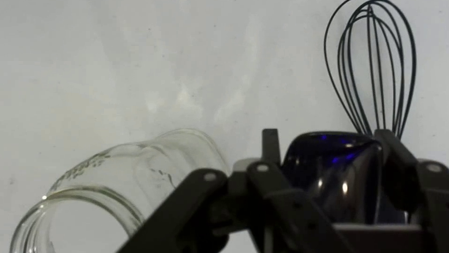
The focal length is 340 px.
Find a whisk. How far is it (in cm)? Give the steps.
Location: (377, 11)
Edges: (326, 65), (415, 65)
Apparent size = 415 − 326 = 89 px
Physical size ≈ 7.9 cm
Depth = focal length × physical size ÷ apparent size = 340 × 7.9 ÷ 89 = 30.2 cm
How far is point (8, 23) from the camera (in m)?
0.33
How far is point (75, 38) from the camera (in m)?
0.33
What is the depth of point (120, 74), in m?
0.33
